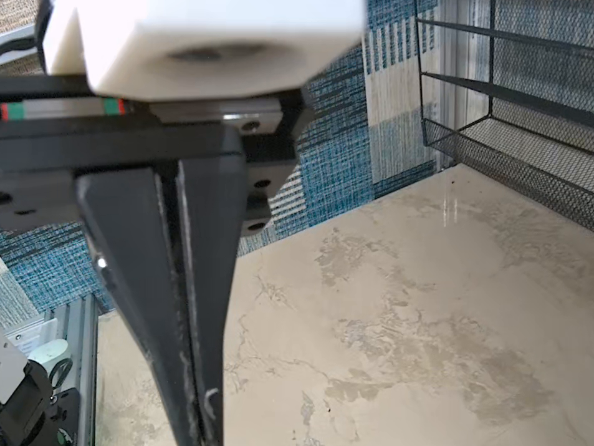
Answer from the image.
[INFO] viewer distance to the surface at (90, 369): 22.4 in.
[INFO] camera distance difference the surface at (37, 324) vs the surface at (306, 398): 8.3 in.
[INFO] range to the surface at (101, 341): 24.4 in.
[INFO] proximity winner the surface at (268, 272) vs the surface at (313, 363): The surface at (313, 363).
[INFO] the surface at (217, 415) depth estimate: 4.4 in.
